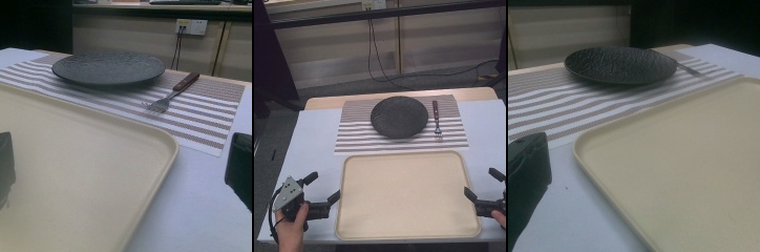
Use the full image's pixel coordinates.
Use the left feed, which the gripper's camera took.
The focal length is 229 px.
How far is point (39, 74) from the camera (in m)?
0.455
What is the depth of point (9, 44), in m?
1.039
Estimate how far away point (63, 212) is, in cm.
16.6
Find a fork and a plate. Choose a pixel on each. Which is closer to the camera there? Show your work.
Fork: at (169, 95), depth ≈ 34.6 cm
Plate: at (109, 66), depth ≈ 46.3 cm
Compare the depths: 34.6 < 46.3
Closer: fork
